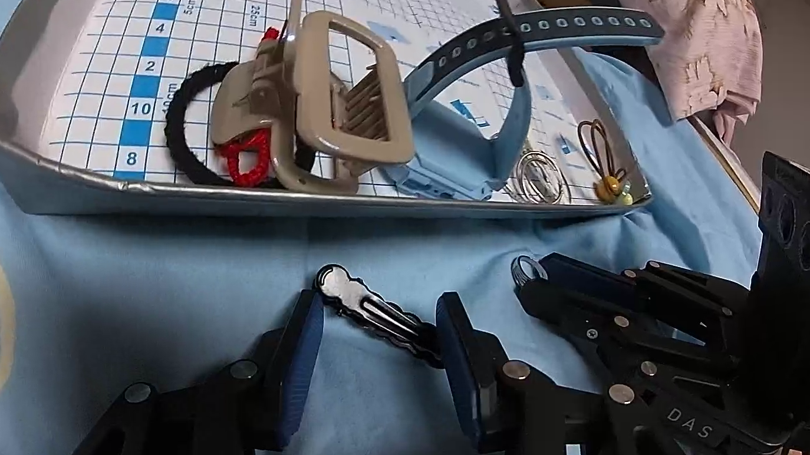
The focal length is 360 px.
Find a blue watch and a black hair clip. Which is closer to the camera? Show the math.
Blue watch: pixel (444, 130), depth ≈ 12.3 cm
Black hair clip: pixel (371, 310), depth ≈ 10.3 cm
Comparison: 10.3 < 12.3
Closer: black hair clip
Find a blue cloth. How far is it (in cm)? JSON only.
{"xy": [120, 289], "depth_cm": 7.1}
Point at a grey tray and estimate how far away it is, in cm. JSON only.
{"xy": [197, 198], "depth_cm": 6.9}
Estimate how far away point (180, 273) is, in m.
0.081
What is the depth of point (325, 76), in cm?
8.8
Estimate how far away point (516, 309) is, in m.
0.130
